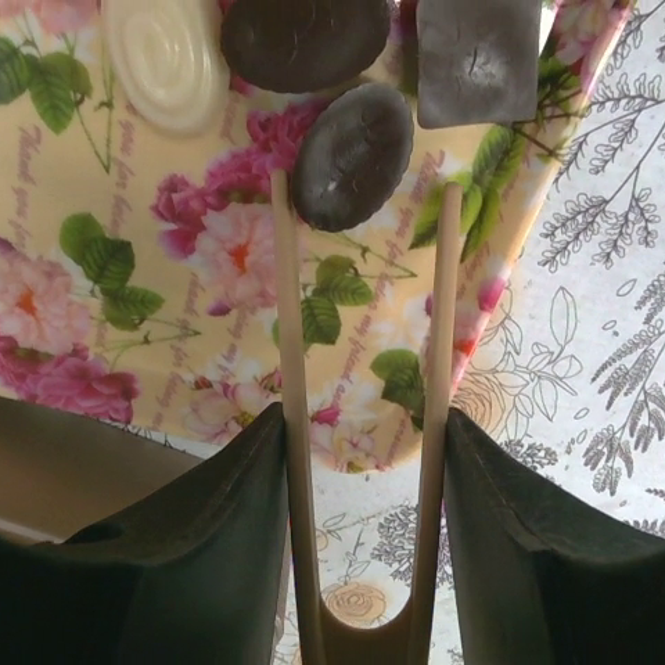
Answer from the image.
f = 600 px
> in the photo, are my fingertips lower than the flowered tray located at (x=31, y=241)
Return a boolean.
True.
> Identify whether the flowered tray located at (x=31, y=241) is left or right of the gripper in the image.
Left.
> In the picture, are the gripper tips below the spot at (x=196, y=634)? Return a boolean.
False.
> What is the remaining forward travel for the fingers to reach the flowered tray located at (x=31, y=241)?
About 4.4 cm.
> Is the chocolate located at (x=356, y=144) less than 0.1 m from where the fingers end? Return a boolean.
True
